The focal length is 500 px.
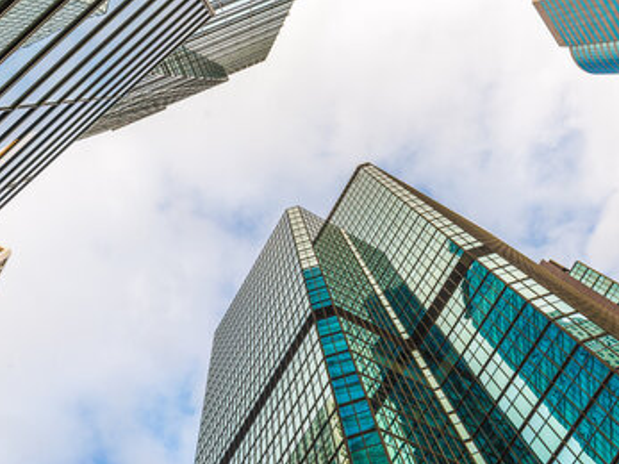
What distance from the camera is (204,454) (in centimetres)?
7513

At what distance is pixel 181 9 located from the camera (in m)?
18.0

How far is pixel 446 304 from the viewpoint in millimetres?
60075

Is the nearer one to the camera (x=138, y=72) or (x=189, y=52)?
(x=138, y=72)

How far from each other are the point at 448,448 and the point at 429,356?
18561 mm

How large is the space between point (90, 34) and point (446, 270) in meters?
54.5

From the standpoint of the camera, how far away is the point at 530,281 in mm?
51971

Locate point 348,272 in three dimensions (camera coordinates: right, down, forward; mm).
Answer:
(5861, 5623, 73241)

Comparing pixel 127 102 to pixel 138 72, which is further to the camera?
pixel 127 102

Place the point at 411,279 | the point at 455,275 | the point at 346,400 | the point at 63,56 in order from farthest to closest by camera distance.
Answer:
the point at 411,279, the point at 455,275, the point at 346,400, the point at 63,56

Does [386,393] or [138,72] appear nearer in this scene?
[138,72]

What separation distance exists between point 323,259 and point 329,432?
43.4 metres

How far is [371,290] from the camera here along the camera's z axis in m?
69.6

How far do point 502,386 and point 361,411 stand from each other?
645 inches

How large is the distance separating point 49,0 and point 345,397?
34.8 metres

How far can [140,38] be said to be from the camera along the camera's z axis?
17.7 m

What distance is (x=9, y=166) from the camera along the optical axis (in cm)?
2000

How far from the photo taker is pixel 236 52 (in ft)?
151

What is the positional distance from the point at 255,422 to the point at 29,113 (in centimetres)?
4830

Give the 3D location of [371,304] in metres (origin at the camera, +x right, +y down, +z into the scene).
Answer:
(8.09, 9.00, 64.49)

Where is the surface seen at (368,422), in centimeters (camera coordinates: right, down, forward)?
(421, 1314, 3607)

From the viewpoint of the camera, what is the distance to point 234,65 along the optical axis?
5602 cm

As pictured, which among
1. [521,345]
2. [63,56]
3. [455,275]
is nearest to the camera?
[63,56]
